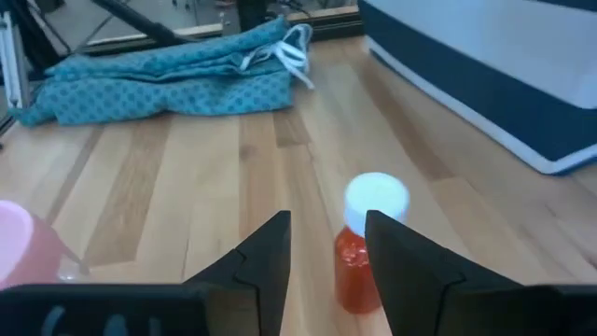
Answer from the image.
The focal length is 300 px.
What's the distance from my viewpoint to the vial at <358, 266>? Answer in a sentence.
The depth is 16.0 centimetres.
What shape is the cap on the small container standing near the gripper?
Short, round cylinder
Looking at this photo, what's the depth of point <9, 248>? Tell me briefly.
Roughly 15.2 centimetres.
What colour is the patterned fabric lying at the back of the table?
The fabric is teal blue with a darker pattern.
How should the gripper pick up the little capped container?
Grip its sides gently, keeping it upright.
